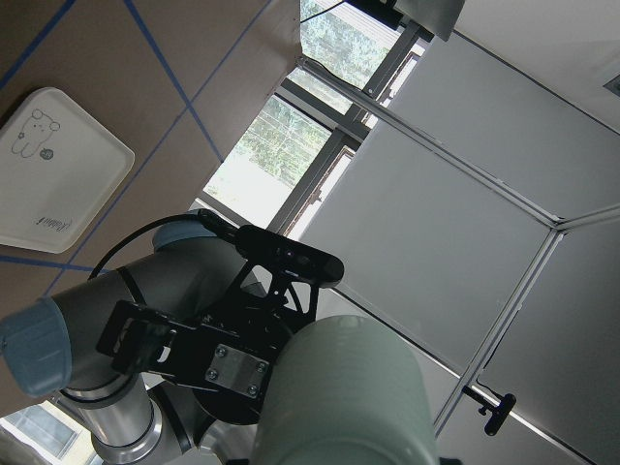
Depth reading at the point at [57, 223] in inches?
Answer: 29.6 inches
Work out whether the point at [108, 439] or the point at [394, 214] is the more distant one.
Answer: the point at [394, 214]
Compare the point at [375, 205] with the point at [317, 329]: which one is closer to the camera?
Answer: the point at [317, 329]
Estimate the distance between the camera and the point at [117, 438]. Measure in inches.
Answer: 18.1 inches
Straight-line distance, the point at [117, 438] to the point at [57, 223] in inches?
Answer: 17.1 inches
